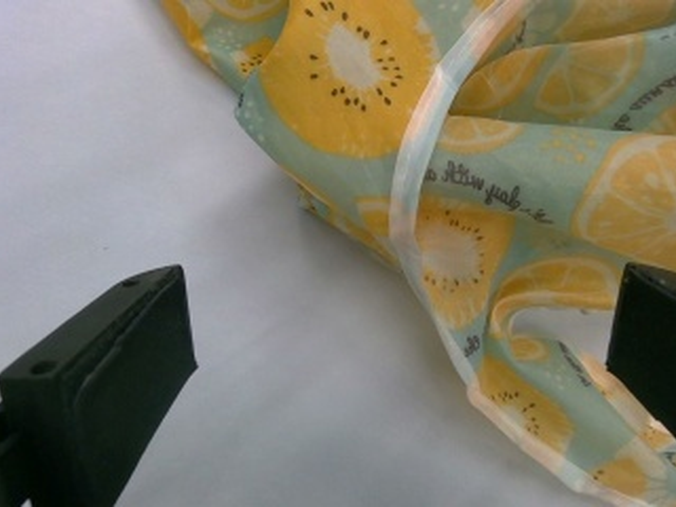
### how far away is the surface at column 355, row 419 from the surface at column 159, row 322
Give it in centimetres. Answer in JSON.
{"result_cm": 9.8}

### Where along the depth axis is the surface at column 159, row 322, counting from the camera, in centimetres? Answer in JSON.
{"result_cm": 8.1}

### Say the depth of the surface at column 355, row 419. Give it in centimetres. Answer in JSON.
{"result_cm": 15.9}

